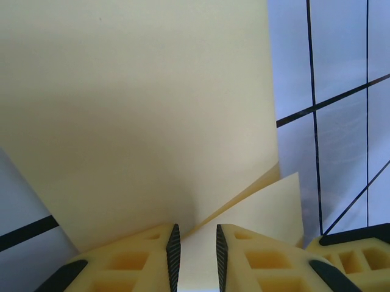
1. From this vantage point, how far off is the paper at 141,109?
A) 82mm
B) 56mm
A) 82mm
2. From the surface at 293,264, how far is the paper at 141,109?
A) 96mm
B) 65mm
B) 65mm
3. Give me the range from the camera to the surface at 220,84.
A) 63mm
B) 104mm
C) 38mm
B) 104mm
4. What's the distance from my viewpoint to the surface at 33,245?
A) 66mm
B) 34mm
A) 66mm
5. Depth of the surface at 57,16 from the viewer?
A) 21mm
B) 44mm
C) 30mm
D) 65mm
D) 65mm
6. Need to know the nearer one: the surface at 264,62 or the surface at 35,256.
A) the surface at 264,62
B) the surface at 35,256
B) the surface at 35,256
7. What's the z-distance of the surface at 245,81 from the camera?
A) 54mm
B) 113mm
B) 113mm
